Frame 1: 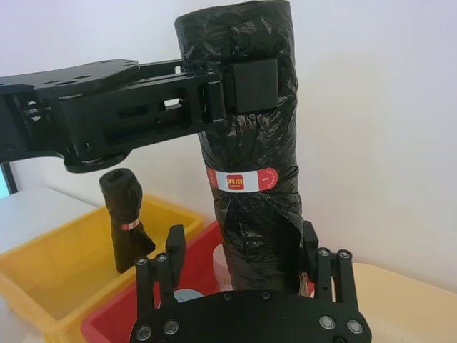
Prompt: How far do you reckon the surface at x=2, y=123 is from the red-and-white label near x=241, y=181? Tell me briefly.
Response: ~9.3 cm

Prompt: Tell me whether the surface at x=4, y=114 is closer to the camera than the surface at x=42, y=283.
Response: Yes.

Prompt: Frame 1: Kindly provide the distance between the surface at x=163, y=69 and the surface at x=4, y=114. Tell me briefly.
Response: The distance is about 7.4 cm.

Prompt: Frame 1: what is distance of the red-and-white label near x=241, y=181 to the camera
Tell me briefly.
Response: Close to 12.0 cm.

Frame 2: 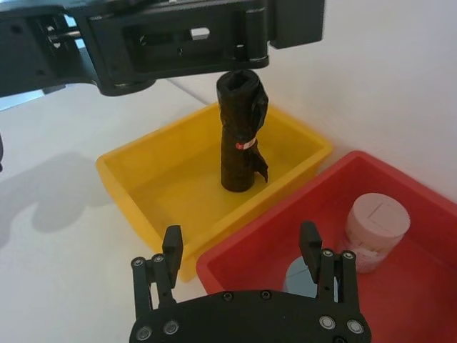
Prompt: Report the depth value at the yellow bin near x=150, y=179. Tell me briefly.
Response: The camera is 39.9 cm from the yellow bin near x=150, y=179.

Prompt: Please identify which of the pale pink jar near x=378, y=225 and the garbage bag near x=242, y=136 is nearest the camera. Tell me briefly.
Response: Closer: the pale pink jar

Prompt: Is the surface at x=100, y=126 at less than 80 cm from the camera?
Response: Yes.

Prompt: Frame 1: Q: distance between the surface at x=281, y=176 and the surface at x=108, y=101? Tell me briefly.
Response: Roughly 7.4 cm in a straight line.

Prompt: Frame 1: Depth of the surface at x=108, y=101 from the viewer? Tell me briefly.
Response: It's 9.2 cm away.

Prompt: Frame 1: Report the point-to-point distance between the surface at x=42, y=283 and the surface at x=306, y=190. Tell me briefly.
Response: Around 40.1 cm, point to point.

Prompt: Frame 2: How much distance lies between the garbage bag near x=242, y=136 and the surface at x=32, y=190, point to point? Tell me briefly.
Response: My estimate is 32.1 cm.

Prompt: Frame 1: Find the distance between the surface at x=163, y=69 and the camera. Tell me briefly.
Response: Somewhere near 14.8 cm.

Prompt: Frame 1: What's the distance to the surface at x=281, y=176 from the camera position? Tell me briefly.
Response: Looks like 12.2 cm.

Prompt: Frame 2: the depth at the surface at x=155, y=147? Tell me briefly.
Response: Depth: 37.7 cm.

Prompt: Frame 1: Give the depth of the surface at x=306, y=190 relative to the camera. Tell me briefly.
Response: Close to 37.0 cm.

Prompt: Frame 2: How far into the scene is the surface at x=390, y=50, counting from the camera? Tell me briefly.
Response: The camera is 26.3 cm from the surface at x=390, y=50.

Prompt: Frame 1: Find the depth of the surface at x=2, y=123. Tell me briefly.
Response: The camera is 10.2 cm from the surface at x=2, y=123.

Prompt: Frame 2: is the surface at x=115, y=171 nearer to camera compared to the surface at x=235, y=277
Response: No.

